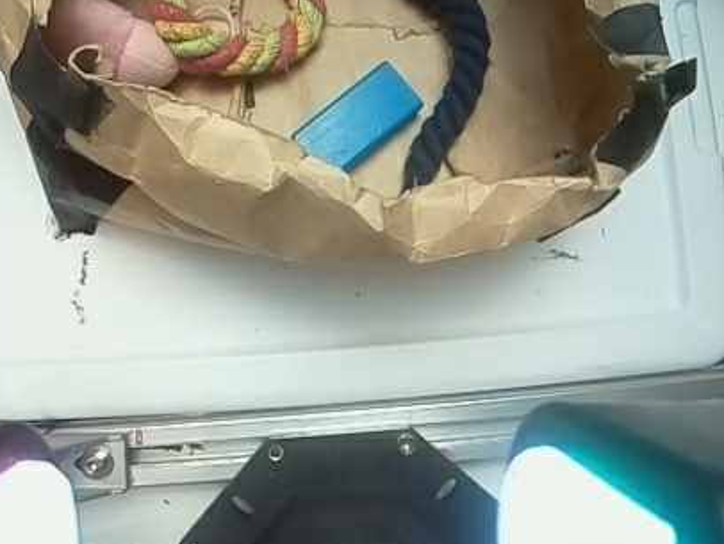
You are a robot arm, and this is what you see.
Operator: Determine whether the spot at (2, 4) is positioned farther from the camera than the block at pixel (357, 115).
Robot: no
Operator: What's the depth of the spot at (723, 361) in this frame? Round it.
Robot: Its depth is about 0.31 meters.
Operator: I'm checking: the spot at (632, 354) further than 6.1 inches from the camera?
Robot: yes
